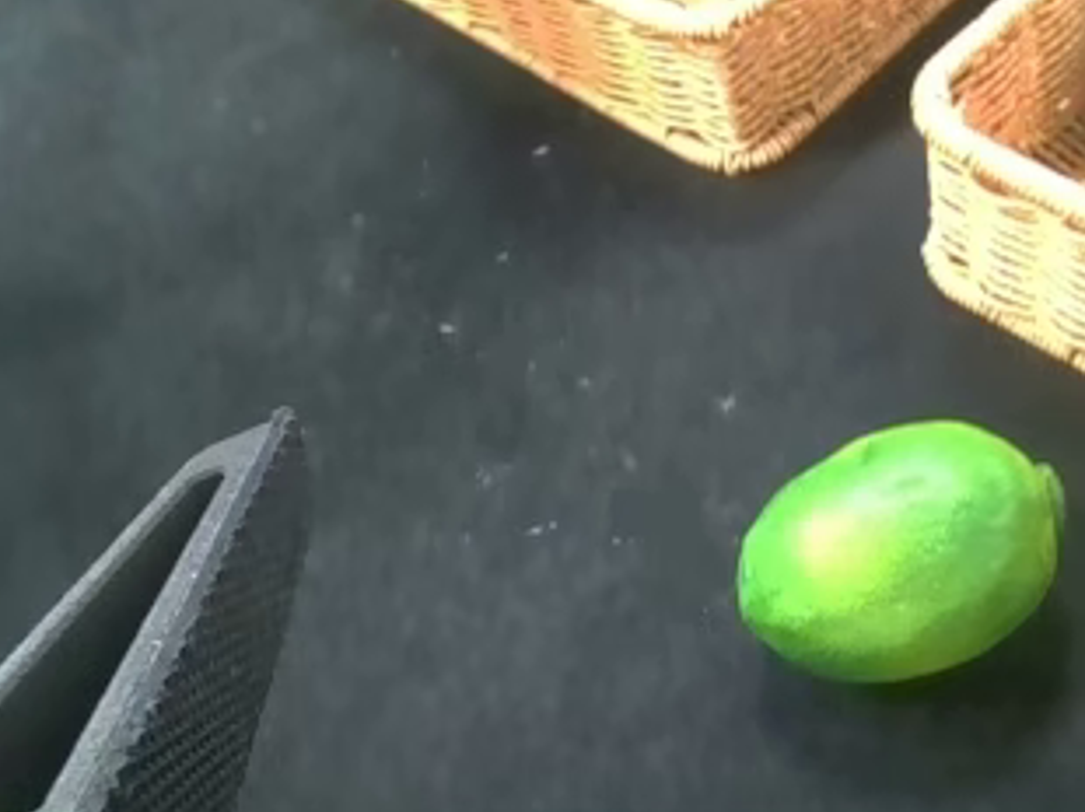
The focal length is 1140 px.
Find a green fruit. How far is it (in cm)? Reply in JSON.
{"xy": [897, 561], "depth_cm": 27.0}
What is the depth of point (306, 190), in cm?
49.1
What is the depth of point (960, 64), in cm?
33.2
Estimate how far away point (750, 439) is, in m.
0.365
